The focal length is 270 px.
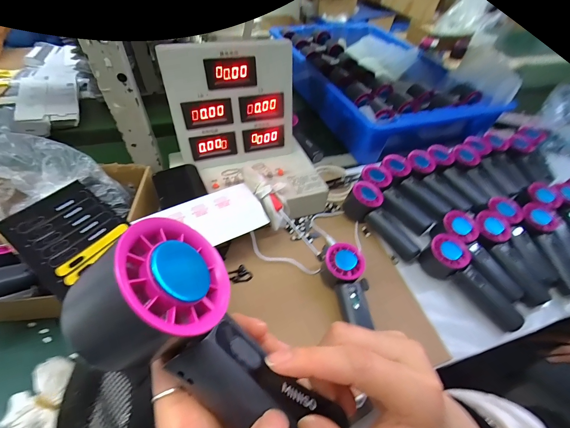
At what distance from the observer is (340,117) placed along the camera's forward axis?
61.9cm

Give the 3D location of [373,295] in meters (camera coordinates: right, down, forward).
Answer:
(0.165, 0.153, 0.508)

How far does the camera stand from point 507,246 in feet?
1.438

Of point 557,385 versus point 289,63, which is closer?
point 289,63

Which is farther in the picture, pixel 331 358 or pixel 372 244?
pixel 372 244

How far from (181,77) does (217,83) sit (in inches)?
2.03

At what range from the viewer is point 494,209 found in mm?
474

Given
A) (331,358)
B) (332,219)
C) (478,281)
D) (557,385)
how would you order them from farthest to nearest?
1. (557,385)
2. (332,219)
3. (478,281)
4. (331,358)

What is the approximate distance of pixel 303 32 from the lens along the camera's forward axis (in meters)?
0.868

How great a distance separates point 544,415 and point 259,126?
0.945 meters

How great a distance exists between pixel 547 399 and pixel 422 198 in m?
0.599

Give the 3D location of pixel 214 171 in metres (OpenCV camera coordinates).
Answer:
(-0.123, -0.074, 0.475)

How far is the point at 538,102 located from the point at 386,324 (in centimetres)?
80.1

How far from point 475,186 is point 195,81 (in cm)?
54.8

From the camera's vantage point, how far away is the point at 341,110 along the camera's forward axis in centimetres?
60.9

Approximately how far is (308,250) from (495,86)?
638mm

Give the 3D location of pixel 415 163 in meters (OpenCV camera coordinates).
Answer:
(0.263, -0.101, 0.547)

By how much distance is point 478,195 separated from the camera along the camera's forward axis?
521mm

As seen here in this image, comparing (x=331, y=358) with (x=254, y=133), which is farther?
(x=254, y=133)

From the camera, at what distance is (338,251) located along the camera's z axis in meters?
0.399

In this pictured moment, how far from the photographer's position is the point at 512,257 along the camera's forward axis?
434 mm

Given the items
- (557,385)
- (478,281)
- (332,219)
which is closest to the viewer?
(478,281)

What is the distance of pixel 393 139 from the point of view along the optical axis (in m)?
0.607
